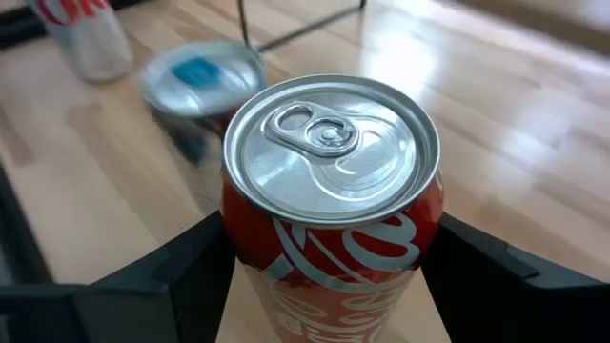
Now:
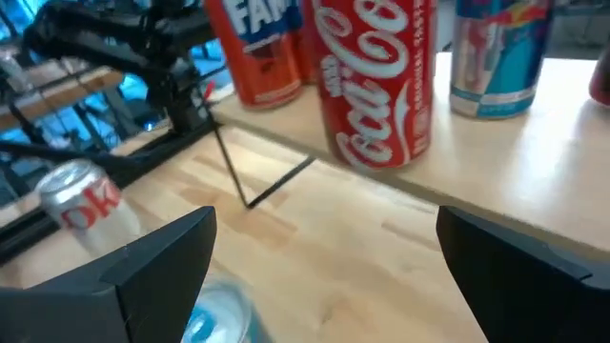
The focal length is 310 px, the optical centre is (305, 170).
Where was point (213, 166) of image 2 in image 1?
[219, 12]
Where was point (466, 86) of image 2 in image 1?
out of view
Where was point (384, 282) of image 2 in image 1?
hidden
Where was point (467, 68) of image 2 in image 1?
out of view
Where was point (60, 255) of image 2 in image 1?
[37, 66]
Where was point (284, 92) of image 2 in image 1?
out of view
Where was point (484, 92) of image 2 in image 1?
out of view
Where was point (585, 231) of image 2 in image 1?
out of view
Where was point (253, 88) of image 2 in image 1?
out of view
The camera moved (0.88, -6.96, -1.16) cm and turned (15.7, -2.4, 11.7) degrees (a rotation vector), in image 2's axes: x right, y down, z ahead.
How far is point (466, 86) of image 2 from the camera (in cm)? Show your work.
Match in image 1: out of view, so can't triangulate
Estimated depth: about 20.3 cm
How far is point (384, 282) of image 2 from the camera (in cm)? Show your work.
Match in image 1: hidden, so can't triangulate
Estimated depth: about 29.1 cm
